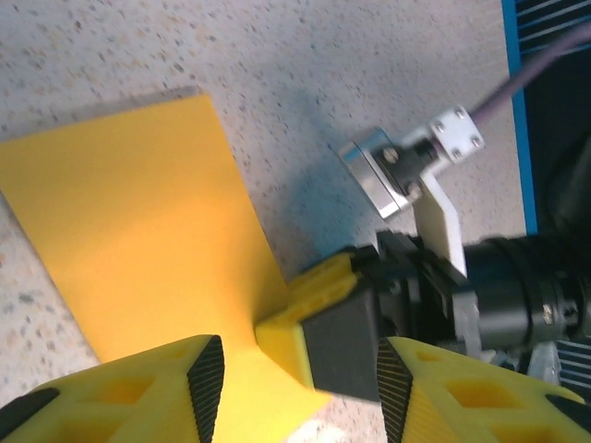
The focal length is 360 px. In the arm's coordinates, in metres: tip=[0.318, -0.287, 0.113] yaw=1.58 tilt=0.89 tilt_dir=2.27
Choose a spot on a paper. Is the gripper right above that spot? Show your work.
Paper: at (139, 232)
Where the gripper would land: (151, 301)
Error right in the image ≈ -0.006 m
Error up in the image ≈ 0.032 m
Image right, in the arm's axes = (cos(yaw), sin(yaw)) = (cos(1.58), sin(1.58)) = (-0.009, 1.000)
Image up, in the arm's axes = (-sin(yaw), cos(yaw)) = (-1.000, -0.009)
Move = error right · image right + error up · image up = -0.006 · (-0.009, 1.000) + 0.032 · (-1.000, -0.009) = (-0.032, -0.006) m
Goal = tip + move = (0.318, -0.287) + (-0.032, -0.006) = (0.286, -0.293) m
Distance to move = √((-0.032)² + (-0.006)²) = 0.033 m
Lined up (within 0.02 m)? 0.033 ≥ 0.02, so no
